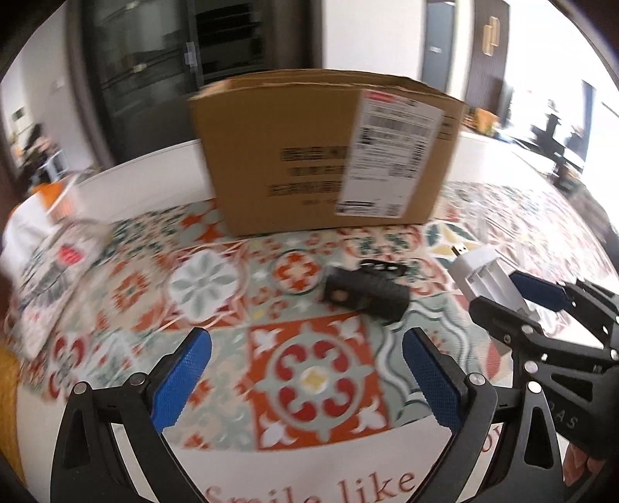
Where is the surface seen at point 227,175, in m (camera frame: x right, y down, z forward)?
(-0.069, -0.076, 0.190)

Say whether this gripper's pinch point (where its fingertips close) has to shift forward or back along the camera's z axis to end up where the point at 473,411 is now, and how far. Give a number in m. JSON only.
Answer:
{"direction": "back", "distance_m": 0.083}

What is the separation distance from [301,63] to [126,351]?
1608 millimetres

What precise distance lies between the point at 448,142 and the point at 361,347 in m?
0.20

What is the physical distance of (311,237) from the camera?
249mm

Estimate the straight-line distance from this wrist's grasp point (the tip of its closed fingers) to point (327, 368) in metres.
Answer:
0.06

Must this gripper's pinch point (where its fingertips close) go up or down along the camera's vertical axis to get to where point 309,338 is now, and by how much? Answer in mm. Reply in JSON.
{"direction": "down", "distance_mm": 24}

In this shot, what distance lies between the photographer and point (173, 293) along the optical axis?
0.21 m

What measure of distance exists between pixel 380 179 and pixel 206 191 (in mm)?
246

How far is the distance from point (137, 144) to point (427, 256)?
0.75m

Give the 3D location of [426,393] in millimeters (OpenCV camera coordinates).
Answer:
(49, 53, 77)

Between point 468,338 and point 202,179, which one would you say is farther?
point 202,179

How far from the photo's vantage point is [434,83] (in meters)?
2.41

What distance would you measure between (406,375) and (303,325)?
0.09 meters

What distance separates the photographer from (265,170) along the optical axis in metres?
0.19

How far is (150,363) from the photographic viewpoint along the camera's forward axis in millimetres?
160

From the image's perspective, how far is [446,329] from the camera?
17.6cm

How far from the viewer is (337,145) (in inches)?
6.91

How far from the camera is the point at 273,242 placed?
0.24 m

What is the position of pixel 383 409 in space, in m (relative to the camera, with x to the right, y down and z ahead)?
(0.055, 0.104, 0.140)

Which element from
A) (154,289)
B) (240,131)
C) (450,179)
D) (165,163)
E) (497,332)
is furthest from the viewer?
(165,163)

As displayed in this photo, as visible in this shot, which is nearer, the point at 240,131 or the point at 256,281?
the point at 240,131

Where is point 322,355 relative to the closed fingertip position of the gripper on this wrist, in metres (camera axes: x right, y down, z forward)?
(0.012, 0.034, 0.039)

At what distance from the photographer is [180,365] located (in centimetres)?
7.7

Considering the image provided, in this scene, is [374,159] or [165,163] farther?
[165,163]

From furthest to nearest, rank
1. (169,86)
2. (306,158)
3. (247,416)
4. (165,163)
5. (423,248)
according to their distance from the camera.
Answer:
(169,86) → (165,163) → (423,248) → (306,158) → (247,416)

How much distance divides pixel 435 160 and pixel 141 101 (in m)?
1.68
